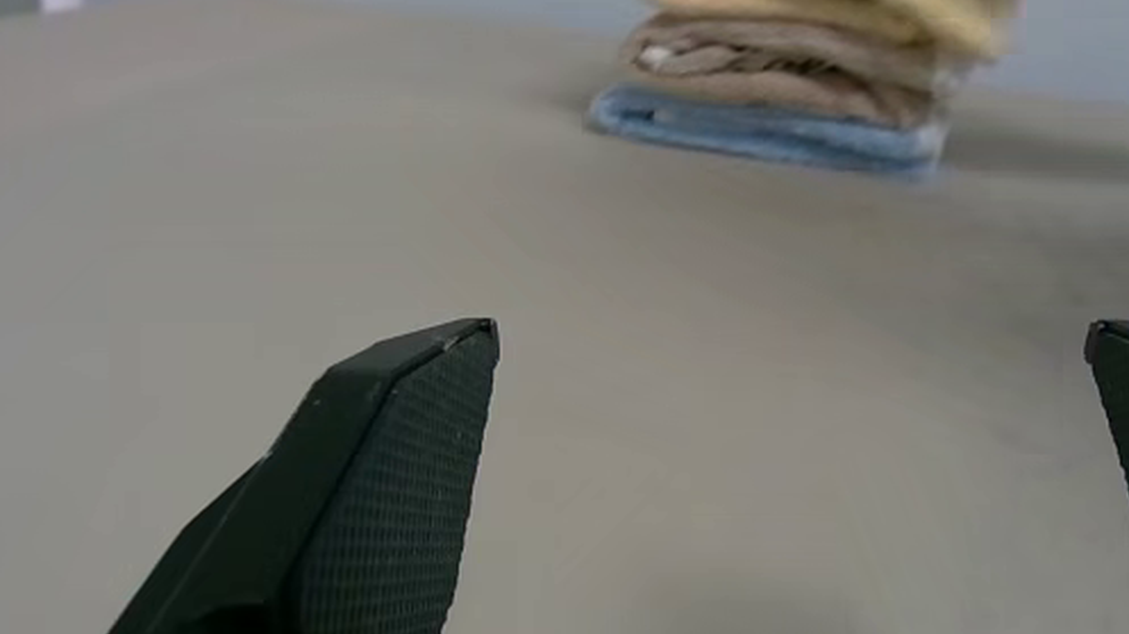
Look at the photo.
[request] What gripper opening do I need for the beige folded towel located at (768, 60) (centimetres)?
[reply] 4 centimetres
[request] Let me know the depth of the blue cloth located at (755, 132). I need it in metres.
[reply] 0.41 metres
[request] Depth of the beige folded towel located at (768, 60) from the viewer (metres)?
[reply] 0.39 metres
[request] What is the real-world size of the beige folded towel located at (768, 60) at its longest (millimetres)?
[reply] 143 millimetres
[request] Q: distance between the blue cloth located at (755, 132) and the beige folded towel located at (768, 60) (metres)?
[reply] 0.03 metres
